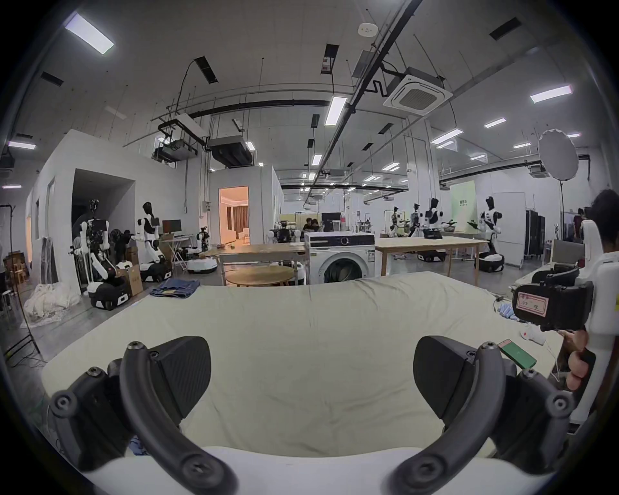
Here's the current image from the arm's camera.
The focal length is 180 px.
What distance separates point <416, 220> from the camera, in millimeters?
I'd say 5019 millimeters.
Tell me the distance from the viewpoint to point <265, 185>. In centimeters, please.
I'd estimate 613.6 centimeters.
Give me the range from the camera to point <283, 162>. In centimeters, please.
Depth: 804.0 centimeters.
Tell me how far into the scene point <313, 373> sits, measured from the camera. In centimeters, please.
Point <313, 373> sits about 39.7 centimeters away.
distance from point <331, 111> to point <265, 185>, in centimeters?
356.4 centimeters or so.
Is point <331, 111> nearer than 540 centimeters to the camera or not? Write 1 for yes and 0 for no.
1
